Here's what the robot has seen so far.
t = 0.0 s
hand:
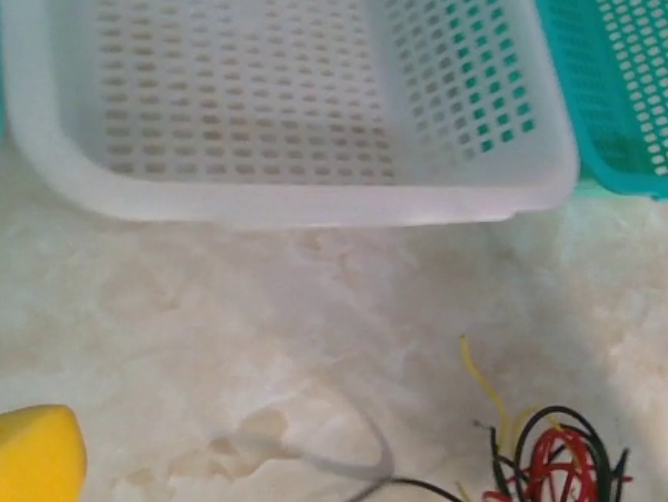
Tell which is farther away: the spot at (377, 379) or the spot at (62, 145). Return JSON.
{"value": "spot at (377, 379)"}
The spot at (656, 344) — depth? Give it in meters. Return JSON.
{"value_m": 0.47}
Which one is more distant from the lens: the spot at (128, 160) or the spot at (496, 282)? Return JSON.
{"value": "spot at (496, 282)"}
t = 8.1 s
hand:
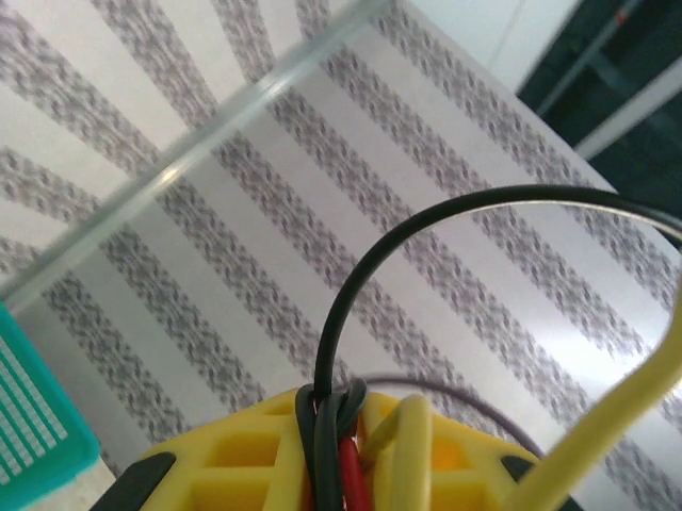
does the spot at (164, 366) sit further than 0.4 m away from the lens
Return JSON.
{"value": true}
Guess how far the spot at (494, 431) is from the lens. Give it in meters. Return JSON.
{"value_m": 0.69}
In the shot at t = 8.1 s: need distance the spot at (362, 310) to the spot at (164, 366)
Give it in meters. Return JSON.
{"value_m": 0.36}
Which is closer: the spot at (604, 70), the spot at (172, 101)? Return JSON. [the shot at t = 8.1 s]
{"value": "spot at (172, 101)"}
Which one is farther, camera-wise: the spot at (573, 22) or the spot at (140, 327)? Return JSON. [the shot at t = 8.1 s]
{"value": "spot at (573, 22)"}
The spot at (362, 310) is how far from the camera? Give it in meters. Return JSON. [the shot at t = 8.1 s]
{"value_m": 0.73}
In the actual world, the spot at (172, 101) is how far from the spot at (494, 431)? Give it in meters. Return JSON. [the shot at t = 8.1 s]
{"value_m": 0.75}
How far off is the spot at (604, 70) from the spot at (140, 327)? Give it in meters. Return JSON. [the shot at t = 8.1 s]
{"value_m": 2.38}
